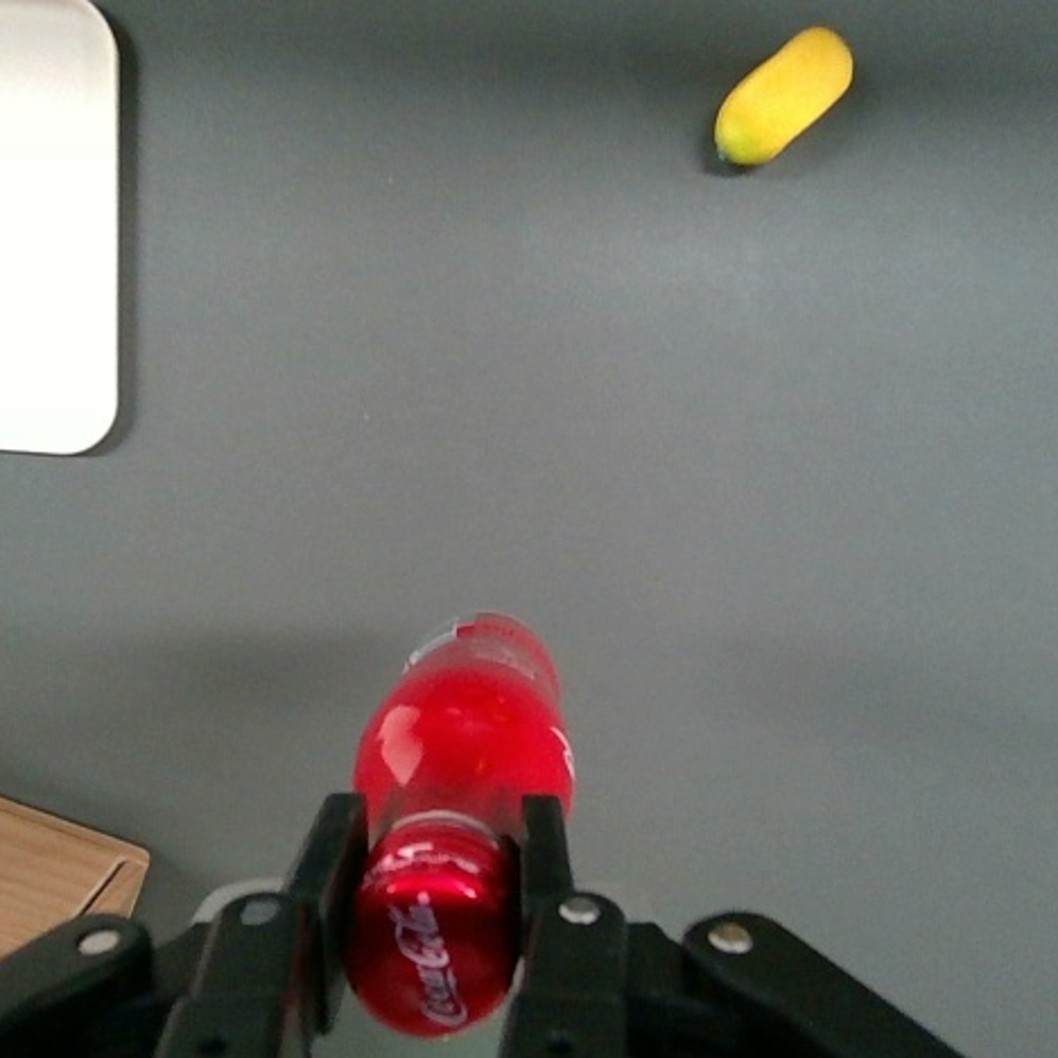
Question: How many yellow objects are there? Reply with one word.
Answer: One

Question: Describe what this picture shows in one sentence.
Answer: A black gripper holds a red Coca-Cola bottle over a grey surface, with a yellow oval object, a white rounded-corner item and a wooden item nearby.

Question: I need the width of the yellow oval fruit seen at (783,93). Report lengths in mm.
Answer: 45

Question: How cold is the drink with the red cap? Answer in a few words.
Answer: Can't tell from the photo

